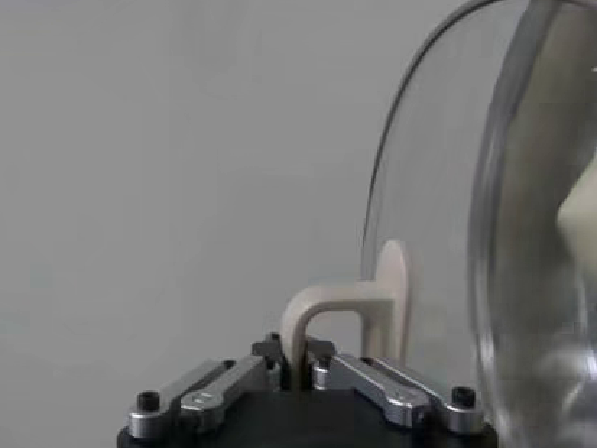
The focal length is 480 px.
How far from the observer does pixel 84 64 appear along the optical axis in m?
0.48

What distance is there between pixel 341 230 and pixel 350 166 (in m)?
0.07

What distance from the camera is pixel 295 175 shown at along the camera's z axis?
0.50 meters

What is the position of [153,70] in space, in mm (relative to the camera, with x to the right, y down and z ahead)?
(-149, -158, 482)

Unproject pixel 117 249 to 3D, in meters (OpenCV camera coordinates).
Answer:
(-0.198, 0.028, 0.506)

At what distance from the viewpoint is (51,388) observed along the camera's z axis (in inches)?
20.80

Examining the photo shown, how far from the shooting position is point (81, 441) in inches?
21.20

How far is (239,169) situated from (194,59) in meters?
0.12

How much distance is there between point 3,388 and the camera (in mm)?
528

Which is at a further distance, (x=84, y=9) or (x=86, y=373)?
(x=86, y=373)

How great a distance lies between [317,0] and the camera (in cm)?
47.7

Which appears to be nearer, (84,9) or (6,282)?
(84,9)

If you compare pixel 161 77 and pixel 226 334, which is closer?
pixel 161 77

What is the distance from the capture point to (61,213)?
1.643 ft

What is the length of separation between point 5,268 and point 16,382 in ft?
0.45

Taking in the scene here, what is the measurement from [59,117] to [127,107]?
0.07 metres

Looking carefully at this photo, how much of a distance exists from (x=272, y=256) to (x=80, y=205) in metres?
0.22

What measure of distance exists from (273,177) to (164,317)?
0.648 ft

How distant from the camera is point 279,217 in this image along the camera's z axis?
50.4 cm

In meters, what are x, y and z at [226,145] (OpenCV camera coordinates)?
(-0.076, -0.082, 0.494)

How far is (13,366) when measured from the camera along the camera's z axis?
1.721 feet
